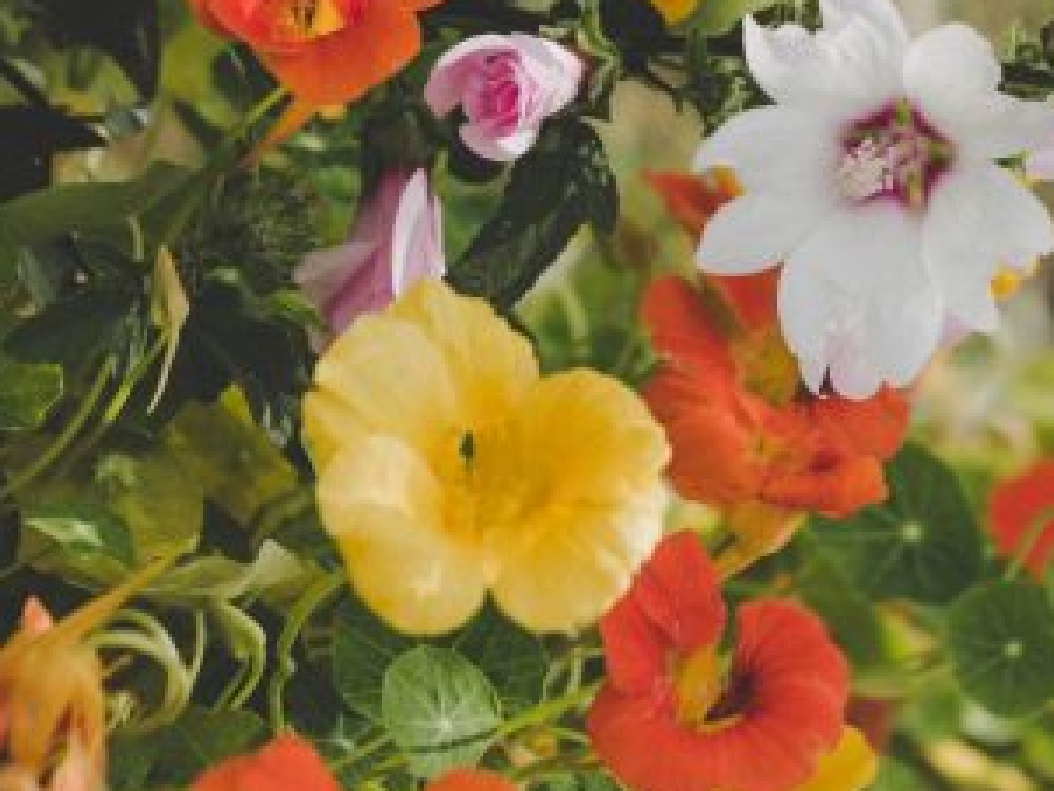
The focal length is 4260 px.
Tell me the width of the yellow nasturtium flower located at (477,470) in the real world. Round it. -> 6 cm.
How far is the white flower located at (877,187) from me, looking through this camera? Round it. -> 70 cm.
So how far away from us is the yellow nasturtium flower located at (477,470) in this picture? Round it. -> 68 cm.
